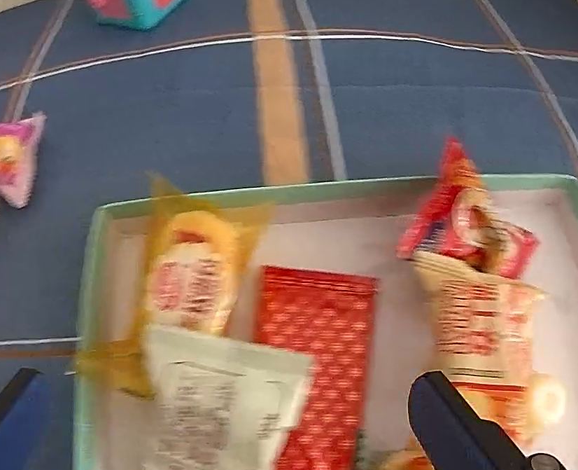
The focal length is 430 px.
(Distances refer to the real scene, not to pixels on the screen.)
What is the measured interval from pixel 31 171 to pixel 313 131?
0.610 feet

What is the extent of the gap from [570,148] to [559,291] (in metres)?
0.127

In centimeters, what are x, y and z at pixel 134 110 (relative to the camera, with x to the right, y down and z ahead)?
(-10.7, -8.9, 28.1)

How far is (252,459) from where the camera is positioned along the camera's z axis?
0.147 meters

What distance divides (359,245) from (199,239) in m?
0.094

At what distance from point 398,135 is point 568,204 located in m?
0.125

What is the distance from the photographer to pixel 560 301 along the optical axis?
0.730 feet

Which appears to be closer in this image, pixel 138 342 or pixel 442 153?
pixel 138 342

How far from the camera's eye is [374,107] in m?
0.286

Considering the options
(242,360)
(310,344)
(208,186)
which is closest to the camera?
(242,360)

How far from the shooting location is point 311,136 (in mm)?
273

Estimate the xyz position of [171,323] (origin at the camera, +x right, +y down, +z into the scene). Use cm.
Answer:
(-4.7, 3.5, 16.6)

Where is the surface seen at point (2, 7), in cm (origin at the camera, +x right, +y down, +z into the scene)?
(-32.3, -27.5, 37.0)

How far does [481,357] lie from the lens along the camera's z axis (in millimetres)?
150

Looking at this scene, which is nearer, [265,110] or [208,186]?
[208,186]

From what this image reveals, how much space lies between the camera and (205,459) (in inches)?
5.85

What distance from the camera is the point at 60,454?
176 millimetres

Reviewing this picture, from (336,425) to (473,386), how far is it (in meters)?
0.066

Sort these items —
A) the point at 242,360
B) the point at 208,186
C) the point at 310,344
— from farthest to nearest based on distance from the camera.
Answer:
the point at 208,186 → the point at 310,344 → the point at 242,360

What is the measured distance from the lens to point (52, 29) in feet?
1.111

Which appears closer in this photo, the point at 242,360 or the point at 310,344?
the point at 242,360

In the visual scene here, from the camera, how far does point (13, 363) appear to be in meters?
0.197

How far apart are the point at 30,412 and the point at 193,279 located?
99mm
